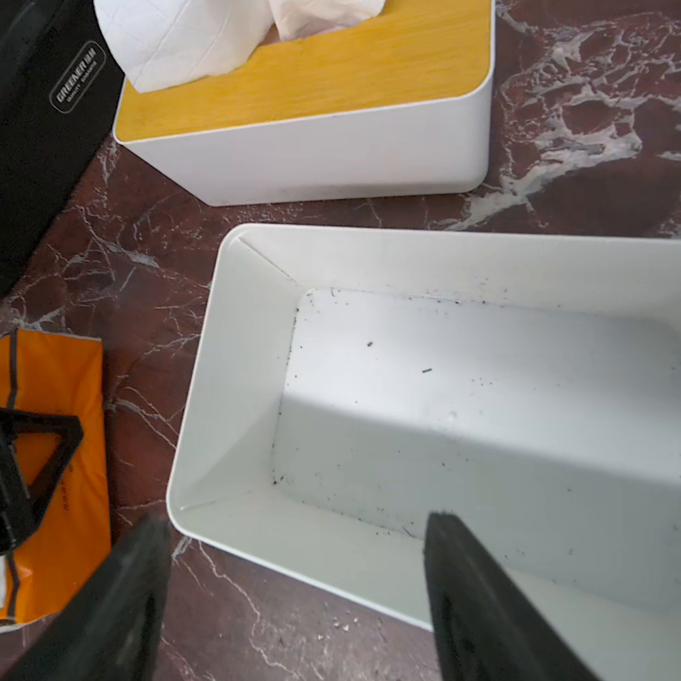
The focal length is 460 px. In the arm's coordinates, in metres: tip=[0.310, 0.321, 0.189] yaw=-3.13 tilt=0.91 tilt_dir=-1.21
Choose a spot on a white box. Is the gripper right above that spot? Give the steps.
White box: pixel (584, 392)
Going straight down, the gripper lands at: (421, 496)
Gap right in the picture ≈ 0.084 m
Gap up in the picture ≈ 0.046 m
Picture right, in the arm's axes = (cos(yaw), sin(yaw)) = (cos(-3.13), sin(-3.13)) = (-1.000, -0.012)
Picture up, in the arm's axes = (-sin(yaw), cos(yaw)) = (0.012, -1.000)
Move = gap right × picture right + gap up × picture up = 0.084 × (-1.000, -0.012) + 0.046 × (0.012, -1.000) = (-0.083, -0.047) m
Target = tip + move = (0.310, 0.321) + (-0.083, -0.047) = (0.227, 0.274) m
Distance to move = √((-0.083)² + (-0.047)²) = 0.095 m
Lined up (within 0.02 m)? 0.095 ≥ 0.02, so no
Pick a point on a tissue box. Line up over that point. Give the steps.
Tissue box: pixel (353, 111)
Going straight down, the gripper lands at: (421, 496)
Gap right in the picture ≈ -0.001 m
Gap up in the picture ≈ 0.157 m
Picture right, in the arm's axes = (cos(yaw), sin(yaw)) = (cos(-3.13), sin(-3.13)) = (-1.000, -0.012)
Picture up, in the arm's axes = (-sin(yaw), cos(yaw)) = (0.012, -1.000)
Move = gap right × picture right + gap up × picture up = -0.001 × (-1.000, -0.012) + 0.157 × (0.012, -1.000) = (0.003, -0.157) m
Target = tip + move = (0.310, 0.321) + (0.003, -0.157) = (0.313, 0.164) m
Distance to move = √(0.003² + (-0.157)²) = 0.157 m
Lined up to begin with (within 0.02 m)? 0.157 ≥ 0.02, so no
